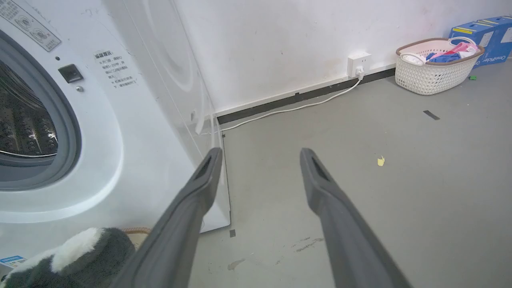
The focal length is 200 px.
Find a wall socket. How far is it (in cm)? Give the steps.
Location: (360, 60)
Endpoints: (347, 64), (369, 64)
Apparent size = 369 − 347 = 22 px
Physical size ≈ 10.0 cm
Depth = focal length × physical size / apparent size = 200 × 10.0 / 22 = 90.9 cm
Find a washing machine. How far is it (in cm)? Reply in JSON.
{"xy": [111, 131], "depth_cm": 31.6}
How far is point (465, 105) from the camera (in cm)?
70.8
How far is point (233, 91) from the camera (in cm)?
88.0
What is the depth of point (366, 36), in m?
0.825
